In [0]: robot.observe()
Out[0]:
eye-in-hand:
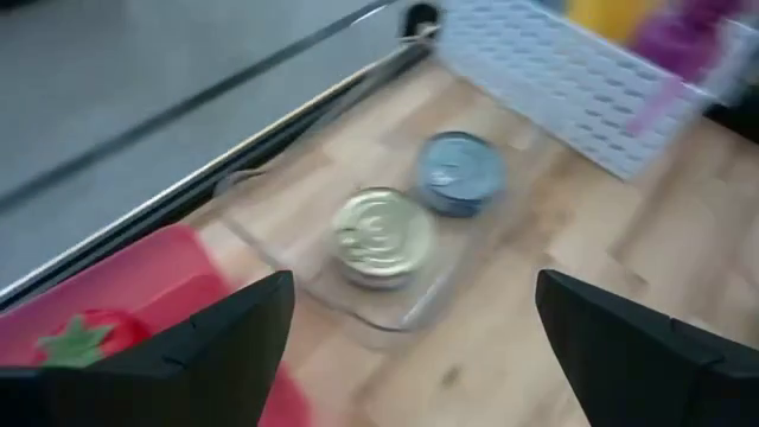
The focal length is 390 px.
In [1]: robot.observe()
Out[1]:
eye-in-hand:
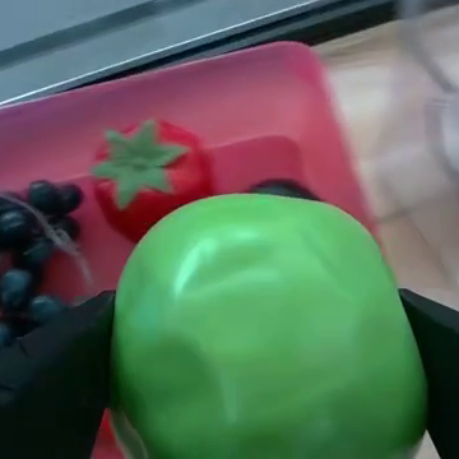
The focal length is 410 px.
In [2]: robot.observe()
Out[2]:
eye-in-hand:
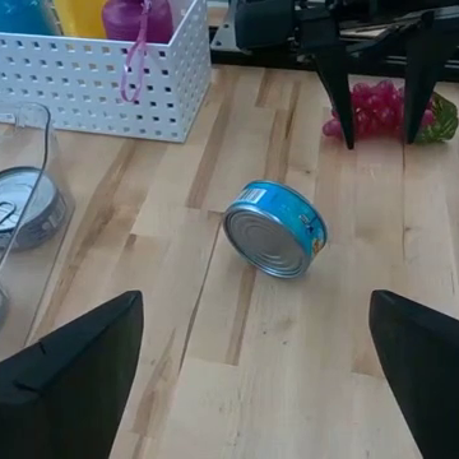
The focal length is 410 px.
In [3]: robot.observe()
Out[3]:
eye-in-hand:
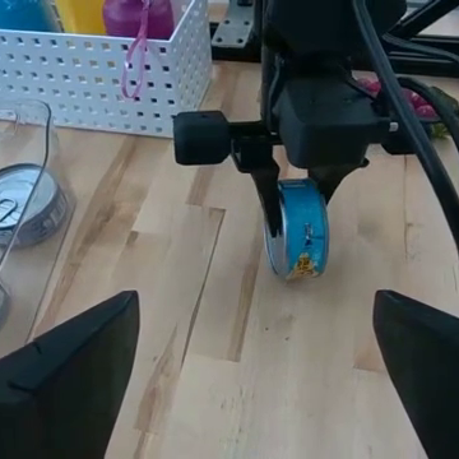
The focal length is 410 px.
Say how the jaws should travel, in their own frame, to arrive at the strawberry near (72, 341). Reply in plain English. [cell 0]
Travel 0.211 m left, 0.104 m down and 0.105 m forward.
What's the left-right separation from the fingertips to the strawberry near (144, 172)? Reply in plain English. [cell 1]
0.047 m left.
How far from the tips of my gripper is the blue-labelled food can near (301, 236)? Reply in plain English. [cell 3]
I estimate 0.207 m.
